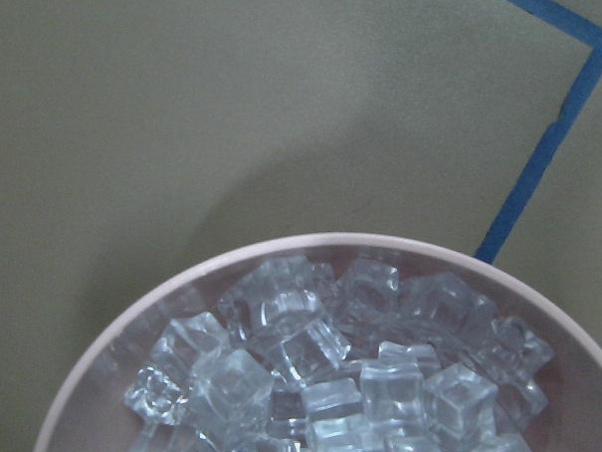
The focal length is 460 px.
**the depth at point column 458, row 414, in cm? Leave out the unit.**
16.6

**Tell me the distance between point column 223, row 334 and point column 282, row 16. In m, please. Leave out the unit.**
0.153

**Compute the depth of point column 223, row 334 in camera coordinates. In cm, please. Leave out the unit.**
18.8

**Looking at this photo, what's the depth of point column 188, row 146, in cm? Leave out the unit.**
23.2

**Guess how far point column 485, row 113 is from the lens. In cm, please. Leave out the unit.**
22.5

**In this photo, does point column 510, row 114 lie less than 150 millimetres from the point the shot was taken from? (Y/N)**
N

